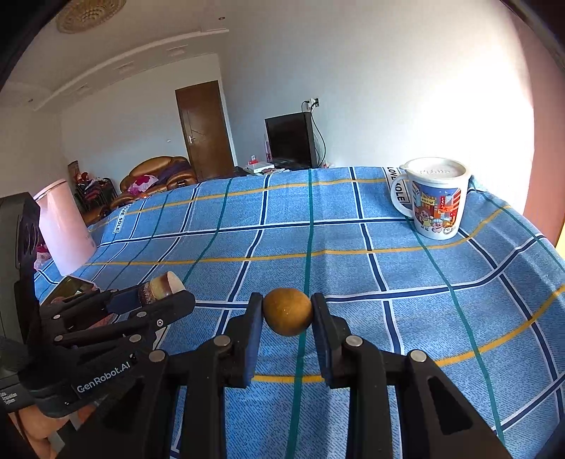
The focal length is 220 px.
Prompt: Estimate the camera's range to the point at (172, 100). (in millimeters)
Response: 3054

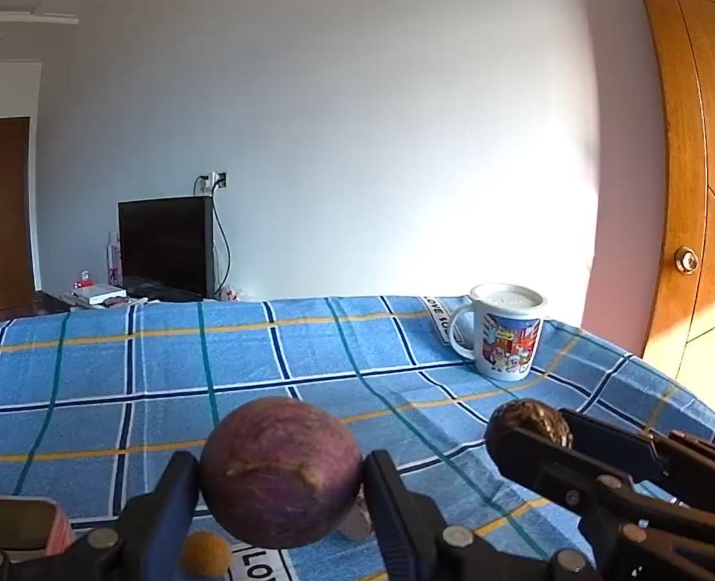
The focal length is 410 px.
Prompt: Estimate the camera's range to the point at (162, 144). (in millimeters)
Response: 1869

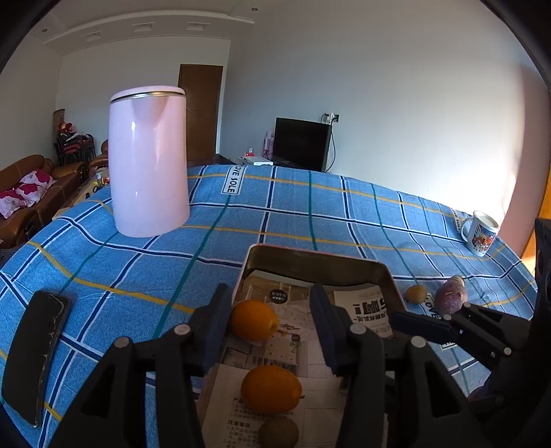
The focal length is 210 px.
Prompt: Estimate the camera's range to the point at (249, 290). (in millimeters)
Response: 211

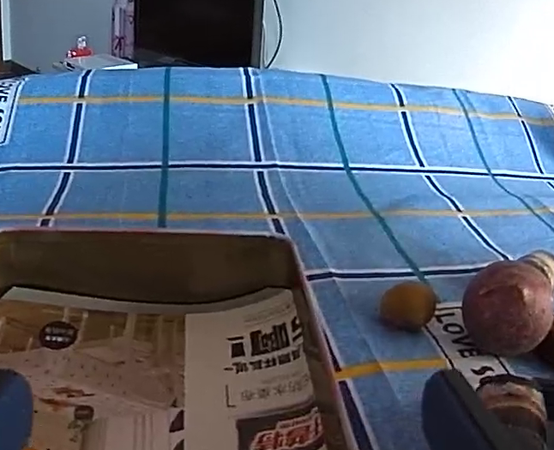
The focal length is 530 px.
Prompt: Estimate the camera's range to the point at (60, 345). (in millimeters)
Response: 225

